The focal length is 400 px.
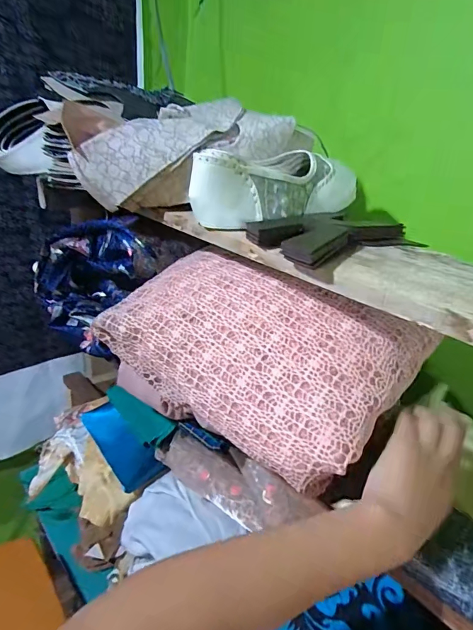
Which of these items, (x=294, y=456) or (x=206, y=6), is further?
(x=206, y=6)

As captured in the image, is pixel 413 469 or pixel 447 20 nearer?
pixel 413 469

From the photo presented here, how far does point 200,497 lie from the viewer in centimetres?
52.9

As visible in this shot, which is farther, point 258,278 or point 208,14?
point 208,14

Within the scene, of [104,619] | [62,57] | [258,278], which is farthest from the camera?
[62,57]

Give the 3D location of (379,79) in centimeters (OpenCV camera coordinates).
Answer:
(26.8, -43.9, 74.6)

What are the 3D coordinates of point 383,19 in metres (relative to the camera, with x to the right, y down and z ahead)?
(0.259, -0.521, 0.705)

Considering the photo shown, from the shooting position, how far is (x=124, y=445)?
1.971 ft

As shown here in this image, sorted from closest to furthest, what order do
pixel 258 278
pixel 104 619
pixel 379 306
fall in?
1. pixel 104 619
2. pixel 379 306
3. pixel 258 278

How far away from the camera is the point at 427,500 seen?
30.1 cm

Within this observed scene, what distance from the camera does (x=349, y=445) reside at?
0.32m

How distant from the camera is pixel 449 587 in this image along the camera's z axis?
296 millimetres

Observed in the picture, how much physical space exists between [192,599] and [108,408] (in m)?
0.43

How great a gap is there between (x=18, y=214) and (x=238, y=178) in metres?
0.62

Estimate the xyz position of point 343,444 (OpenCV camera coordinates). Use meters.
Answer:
(0.085, 0.103, 0.317)

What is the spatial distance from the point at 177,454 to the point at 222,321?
0.25 meters

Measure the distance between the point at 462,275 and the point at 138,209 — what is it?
367 mm

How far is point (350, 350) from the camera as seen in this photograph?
0.36m

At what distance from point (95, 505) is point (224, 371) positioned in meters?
0.38

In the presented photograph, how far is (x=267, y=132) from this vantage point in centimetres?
50.9

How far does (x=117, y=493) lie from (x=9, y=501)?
0.66 m

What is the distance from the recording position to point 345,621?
1.256 ft

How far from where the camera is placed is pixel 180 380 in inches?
15.60
